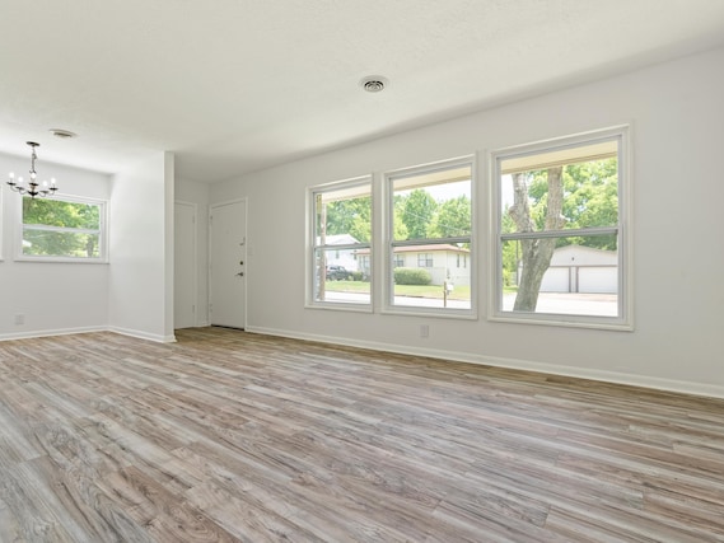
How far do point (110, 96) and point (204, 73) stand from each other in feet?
3.59

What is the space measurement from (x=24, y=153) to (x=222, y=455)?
5575 millimetres

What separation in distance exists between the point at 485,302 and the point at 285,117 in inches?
109

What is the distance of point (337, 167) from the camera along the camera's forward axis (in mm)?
4847

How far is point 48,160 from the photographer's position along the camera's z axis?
5.33 metres

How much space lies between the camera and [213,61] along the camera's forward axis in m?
2.86

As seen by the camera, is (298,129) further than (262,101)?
Yes

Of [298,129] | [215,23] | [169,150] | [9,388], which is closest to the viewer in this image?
[215,23]

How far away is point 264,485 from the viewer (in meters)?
1.55

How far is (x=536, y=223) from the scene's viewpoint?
3.50 metres

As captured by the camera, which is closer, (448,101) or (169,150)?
(448,101)

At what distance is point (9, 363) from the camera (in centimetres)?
372

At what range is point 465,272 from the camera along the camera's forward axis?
3881mm

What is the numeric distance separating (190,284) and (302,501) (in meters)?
5.69

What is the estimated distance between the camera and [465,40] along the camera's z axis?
2585 millimetres

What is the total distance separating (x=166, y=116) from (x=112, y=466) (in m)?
3.40

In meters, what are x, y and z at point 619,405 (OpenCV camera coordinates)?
(1.73, 0.90, 2.48)

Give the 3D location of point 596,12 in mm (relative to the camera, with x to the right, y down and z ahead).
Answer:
(1468, -1626, 2314)

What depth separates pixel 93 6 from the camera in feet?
7.46

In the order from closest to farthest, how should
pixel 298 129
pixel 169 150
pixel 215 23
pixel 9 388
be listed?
pixel 215 23, pixel 9 388, pixel 298 129, pixel 169 150

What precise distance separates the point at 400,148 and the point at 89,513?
3.99 m

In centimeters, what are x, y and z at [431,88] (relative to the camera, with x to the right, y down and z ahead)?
(62, -160, 325)
